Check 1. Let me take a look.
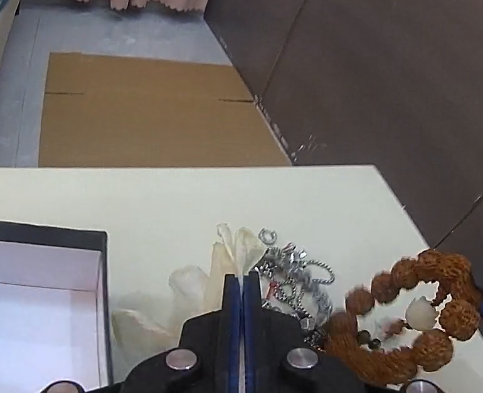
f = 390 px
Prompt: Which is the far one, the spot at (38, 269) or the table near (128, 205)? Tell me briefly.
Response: The table near (128, 205) lies farther out.

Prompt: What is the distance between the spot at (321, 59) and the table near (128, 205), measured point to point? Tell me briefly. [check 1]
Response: Best guess: 850 millimeters.

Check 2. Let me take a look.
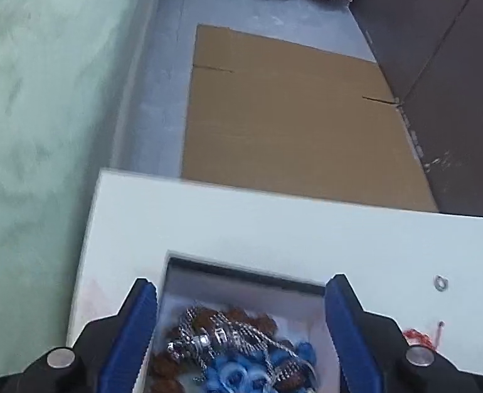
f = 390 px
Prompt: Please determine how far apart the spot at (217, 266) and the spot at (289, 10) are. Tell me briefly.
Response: It comes to 1462 millimeters.

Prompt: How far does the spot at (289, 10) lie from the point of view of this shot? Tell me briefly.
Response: Roughly 1415 millimeters.

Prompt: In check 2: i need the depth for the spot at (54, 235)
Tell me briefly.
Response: Depth: 244 millimeters.

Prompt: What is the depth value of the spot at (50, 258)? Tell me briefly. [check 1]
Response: I'd say 174 millimeters.

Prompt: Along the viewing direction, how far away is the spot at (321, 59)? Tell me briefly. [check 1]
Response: 967 millimeters, roughly.

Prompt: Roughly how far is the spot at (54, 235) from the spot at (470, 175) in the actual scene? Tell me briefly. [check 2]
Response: It comes to 939 millimeters.

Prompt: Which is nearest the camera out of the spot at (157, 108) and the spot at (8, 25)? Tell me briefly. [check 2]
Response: Going with the spot at (8, 25).

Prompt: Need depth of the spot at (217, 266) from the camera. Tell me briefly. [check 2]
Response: 195 millimeters.

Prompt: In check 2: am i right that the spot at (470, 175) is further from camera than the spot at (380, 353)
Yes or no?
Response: Yes

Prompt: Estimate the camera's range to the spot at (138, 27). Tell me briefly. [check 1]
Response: Estimated at 1405 millimeters.

